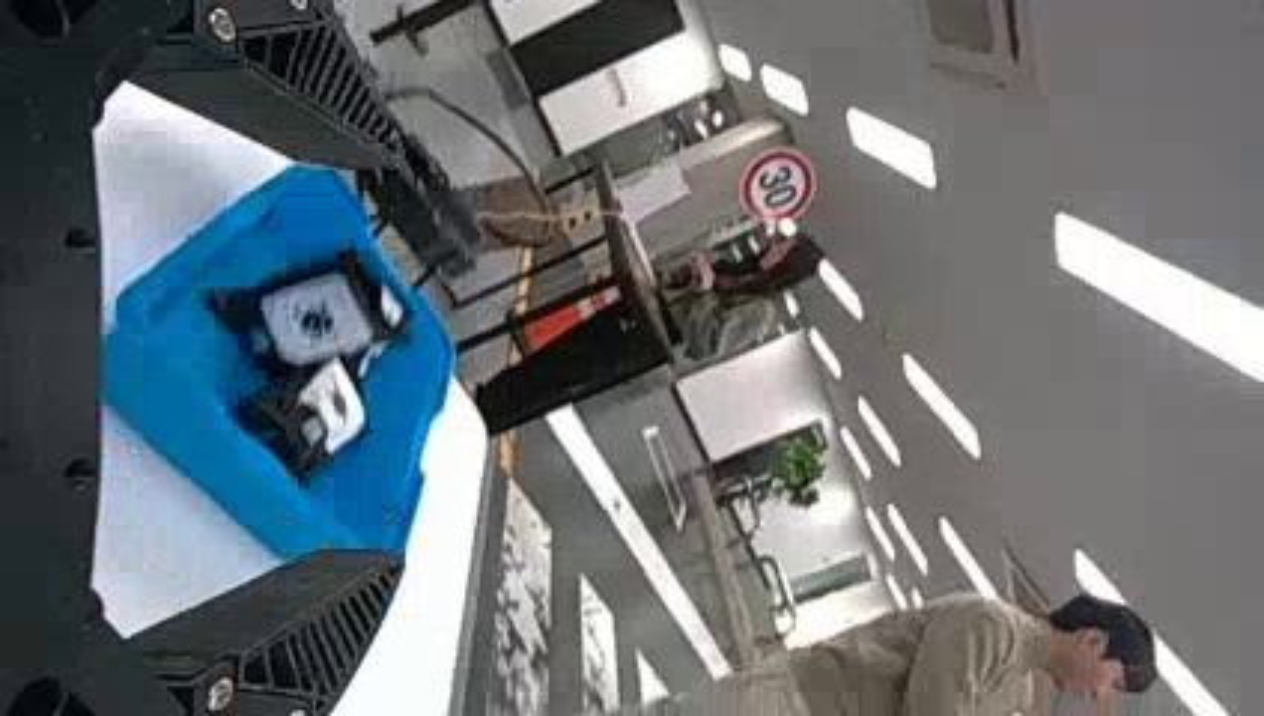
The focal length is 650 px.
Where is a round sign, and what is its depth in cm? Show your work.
Position in the image: (779, 180)
Edges: (740, 184), (815, 184)
Size in the image = 815 - 740 = 75 px
Physical size ≈ 44.2 cm
Distance = focal length × physical size / size in the image = 650 × 44.2 / 75 = 383.1 cm
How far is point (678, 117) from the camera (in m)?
6.82
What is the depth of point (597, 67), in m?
6.58
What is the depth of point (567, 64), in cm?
657.0
